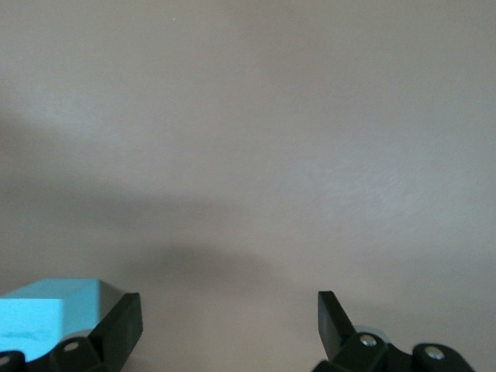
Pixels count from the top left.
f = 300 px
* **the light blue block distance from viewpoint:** 9.8 inches
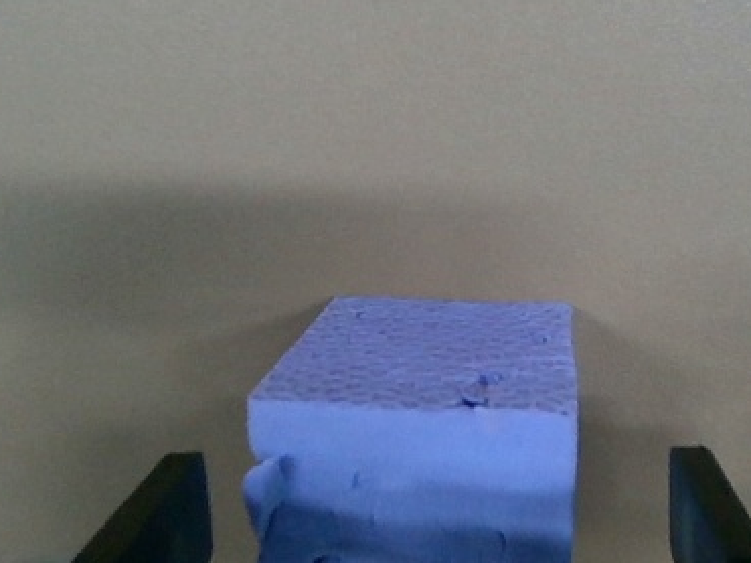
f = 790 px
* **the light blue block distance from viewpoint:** 5.0 inches
